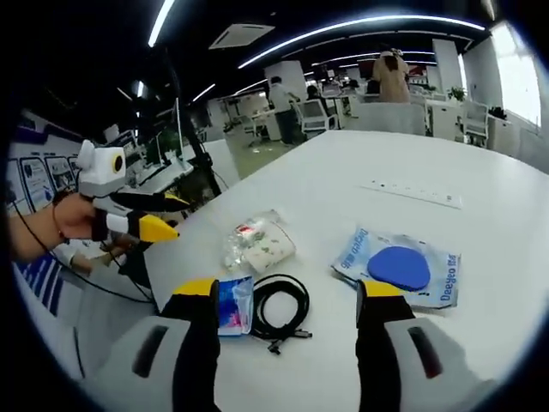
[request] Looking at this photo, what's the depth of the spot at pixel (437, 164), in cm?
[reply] About 45.9 cm.
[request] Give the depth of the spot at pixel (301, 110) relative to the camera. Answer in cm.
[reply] The depth is 276.4 cm.
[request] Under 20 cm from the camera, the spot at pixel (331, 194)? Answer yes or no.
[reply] No.
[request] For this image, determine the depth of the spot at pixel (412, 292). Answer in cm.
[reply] That's 19.1 cm.
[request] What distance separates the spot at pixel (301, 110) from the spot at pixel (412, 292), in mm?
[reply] Roughly 3050 mm in a straight line.
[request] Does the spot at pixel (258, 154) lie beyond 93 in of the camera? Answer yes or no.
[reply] Yes.
